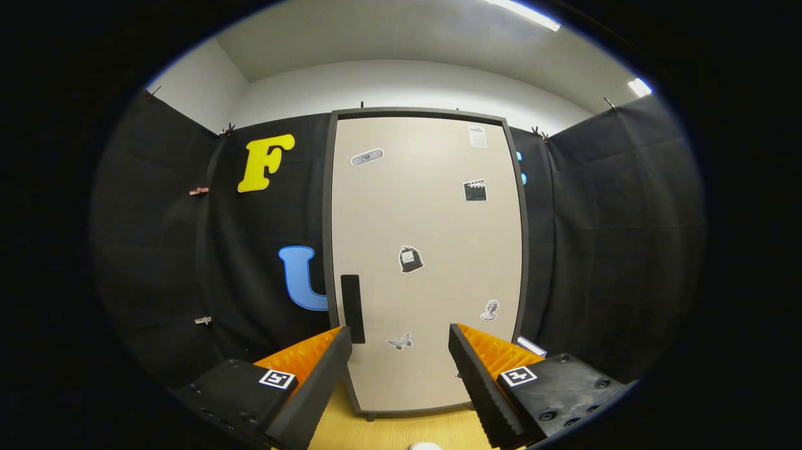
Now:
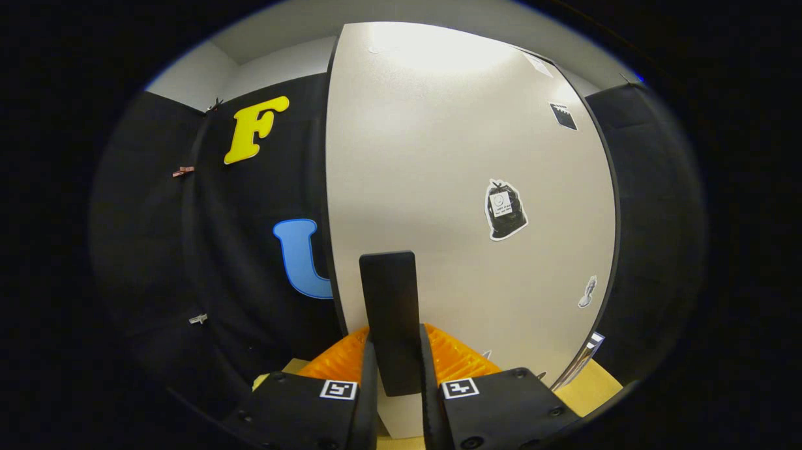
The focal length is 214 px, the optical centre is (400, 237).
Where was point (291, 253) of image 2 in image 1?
[292, 273]
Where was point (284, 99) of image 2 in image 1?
[291, 137]
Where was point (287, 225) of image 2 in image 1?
[291, 250]
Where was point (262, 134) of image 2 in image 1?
[271, 169]
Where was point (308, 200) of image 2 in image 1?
[309, 231]
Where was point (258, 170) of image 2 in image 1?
[266, 199]
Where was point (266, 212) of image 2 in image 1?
[272, 237]
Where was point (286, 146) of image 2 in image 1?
[291, 182]
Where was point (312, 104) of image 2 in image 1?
[314, 147]
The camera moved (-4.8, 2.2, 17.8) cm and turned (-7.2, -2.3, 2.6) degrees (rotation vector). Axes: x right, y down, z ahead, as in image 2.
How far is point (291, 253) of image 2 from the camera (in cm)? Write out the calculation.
In image 1: (292, 273)
Lens distortion: too large to triangulate
Estimated depth: about 61.0 cm
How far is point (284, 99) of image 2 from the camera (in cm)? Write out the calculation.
In image 1: (291, 137)
Lens distortion: too large to triangulate
Estimated depth: about 56.2 cm
